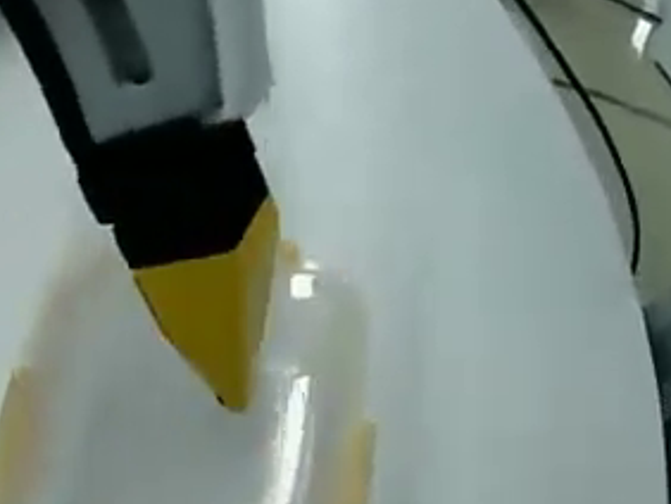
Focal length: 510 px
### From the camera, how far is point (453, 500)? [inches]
About 7.8 in

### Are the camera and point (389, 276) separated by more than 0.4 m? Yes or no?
No

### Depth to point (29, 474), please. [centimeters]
About 18.0 cm

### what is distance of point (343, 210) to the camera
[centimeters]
About 28.5 cm

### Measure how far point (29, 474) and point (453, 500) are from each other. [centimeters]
About 19.3 cm

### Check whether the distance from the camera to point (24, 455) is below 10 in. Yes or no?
Yes

